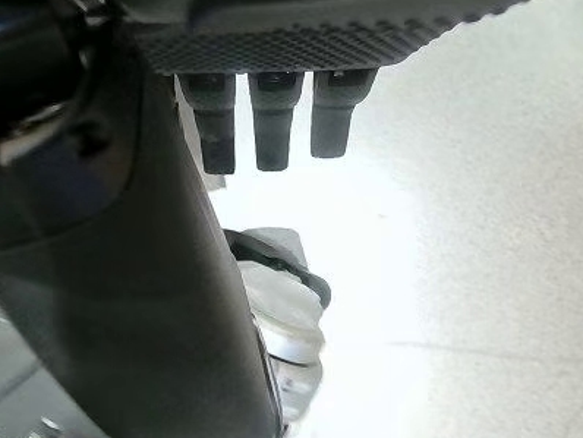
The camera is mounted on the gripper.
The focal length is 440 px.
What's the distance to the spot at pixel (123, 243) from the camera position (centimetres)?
It's roughly 6.1 cm from the lens.
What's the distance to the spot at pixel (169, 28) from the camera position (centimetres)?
It's roughly 6.6 cm from the lens.
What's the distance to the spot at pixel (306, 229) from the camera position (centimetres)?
It's roughly 65.5 cm from the lens.
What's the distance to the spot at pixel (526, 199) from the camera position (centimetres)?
It's roughly 65.4 cm from the lens.
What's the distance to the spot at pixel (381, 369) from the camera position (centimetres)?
It's roughly 62.6 cm from the lens.
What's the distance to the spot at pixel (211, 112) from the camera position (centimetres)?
It's roughly 14.1 cm from the lens.
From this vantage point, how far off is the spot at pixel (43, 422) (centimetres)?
Looks like 13.8 cm.
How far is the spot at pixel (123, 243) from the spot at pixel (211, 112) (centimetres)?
They're about 8.8 cm apart.
